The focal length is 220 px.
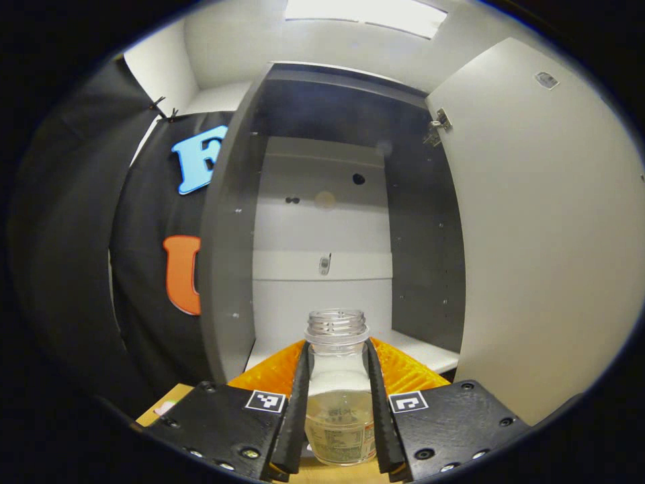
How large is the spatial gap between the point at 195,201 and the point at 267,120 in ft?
1.351

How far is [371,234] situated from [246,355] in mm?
420

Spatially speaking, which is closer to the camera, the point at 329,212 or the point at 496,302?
the point at 496,302

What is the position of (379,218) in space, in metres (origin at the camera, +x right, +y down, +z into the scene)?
(0.146, -0.070, 0.540)

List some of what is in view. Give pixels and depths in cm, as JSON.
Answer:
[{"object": "open grey cabinet", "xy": [232, 269], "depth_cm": 28.4}]

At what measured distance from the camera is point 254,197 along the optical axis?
43.6cm

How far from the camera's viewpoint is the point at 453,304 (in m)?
0.301

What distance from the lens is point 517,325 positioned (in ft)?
0.549

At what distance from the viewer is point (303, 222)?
19.81 inches

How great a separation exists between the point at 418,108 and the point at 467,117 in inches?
5.05

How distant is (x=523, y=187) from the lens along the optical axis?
170 millimetres

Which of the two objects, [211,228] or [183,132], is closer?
[211,228]

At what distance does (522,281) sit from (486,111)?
0.943 feet

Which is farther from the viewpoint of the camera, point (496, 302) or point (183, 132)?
point (183, 132)

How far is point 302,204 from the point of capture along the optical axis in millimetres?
507

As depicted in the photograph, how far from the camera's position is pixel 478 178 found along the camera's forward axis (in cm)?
24.7

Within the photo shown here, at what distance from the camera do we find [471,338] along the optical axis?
240mm

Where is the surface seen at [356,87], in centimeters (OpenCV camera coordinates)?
(5.4, -33.2, 30.3)
